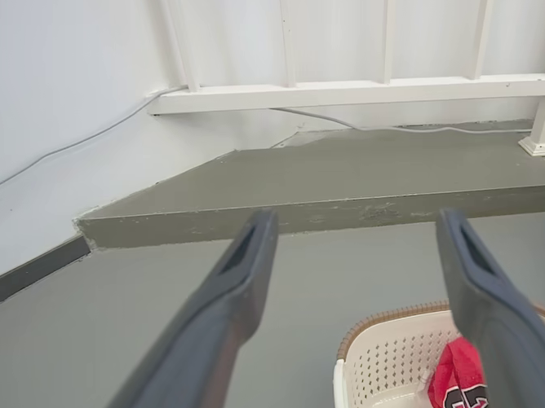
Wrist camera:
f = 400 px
Query: i need the depth for the spot at column 513, row 65
[inches] Format: JSON
Result: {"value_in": 39.1}
Query: Compute the norm of the vector from the spot at column 243, row 167 to the spot at column 118, row 266. [inches] Format: JSON
Result: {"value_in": 13.0}
Query: ok so the spot at column 243, row 167 and the spot at column 154, row 50, which one is further away from the camera in this shot
Format: JSON
Result: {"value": "spot at column 243, row 167"}
Query: What's the length of the vector from the spot at column 513, row 65 to the spot at column 435, row 172, in inches? Format: JSON
Result: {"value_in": 17.9}
Query: Camera-to-spot at column 315, row 9 range, in inches? Format: JSON
Result: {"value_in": 37.0}
Query: Depth of the spot at column 139, row 184 from the viewer, in inches? Format: JSON
Result: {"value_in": 35.0}
